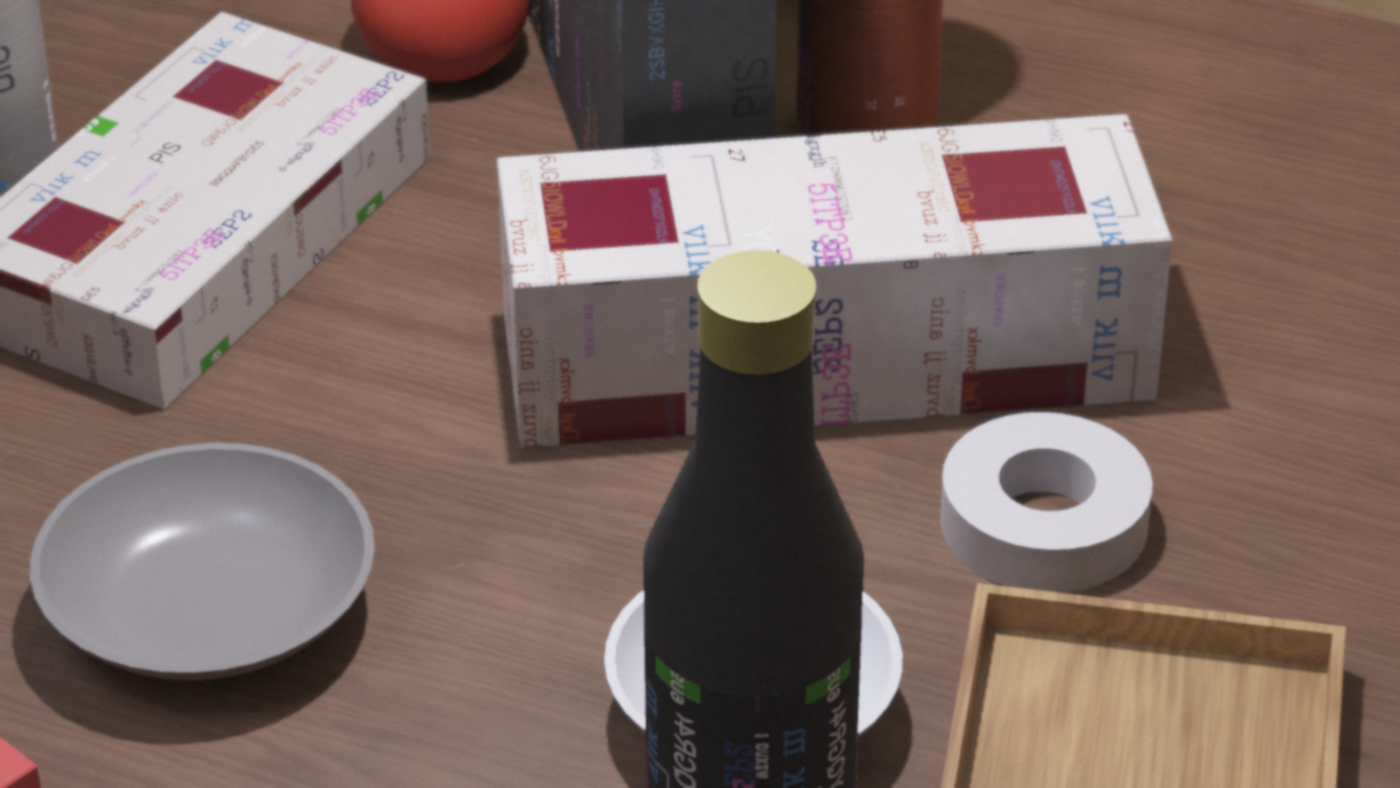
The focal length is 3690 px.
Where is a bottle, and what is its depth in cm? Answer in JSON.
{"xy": [753, 559], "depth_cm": 96.9}
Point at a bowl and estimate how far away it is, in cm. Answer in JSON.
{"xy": [202, 560], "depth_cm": 119.8}
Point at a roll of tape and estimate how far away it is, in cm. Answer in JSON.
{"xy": [1045, 537], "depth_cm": 118.4}
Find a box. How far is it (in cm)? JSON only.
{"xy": [199, 204], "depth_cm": 129.3}
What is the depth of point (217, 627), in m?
1.17
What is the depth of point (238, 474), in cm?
121.2
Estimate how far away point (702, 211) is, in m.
1.23
